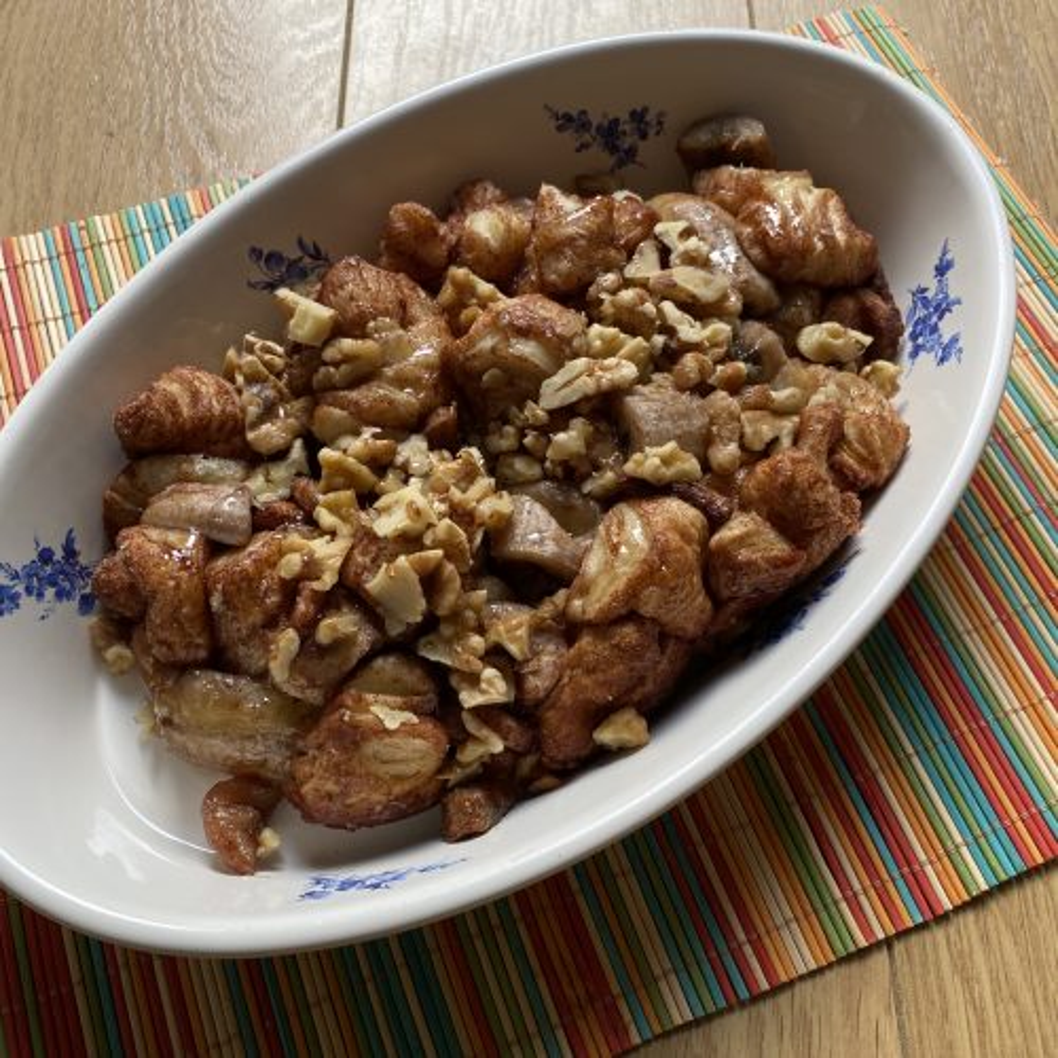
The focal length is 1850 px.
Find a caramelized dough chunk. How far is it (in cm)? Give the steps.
Location: (792, 225)
Edges: (703, 172), (872, 274)
Size in pixels = sqrt((872 - 703)**2 + (274 - 172)**2) = 197 px
True size ~ 5.4 cm
Distance from the camera = focal length * true size / size in pixels = 1850 * 5.4 / 197 = 50.7 cm
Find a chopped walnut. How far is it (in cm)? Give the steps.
Location: (587, 381)
Edges: (540, 394), (635, 367)
Size in pixels = sqrt((635 - 540)**2 + (394 - 367)**2) = 99 px
True size ~ 2.6 cm
Distance from the camera = focal length * true size / size in pixels = 1850 * 2.6 / 99 = 48.6 cm
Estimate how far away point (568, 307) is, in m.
0.507
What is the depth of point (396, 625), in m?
0.459
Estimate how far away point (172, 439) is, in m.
0.490
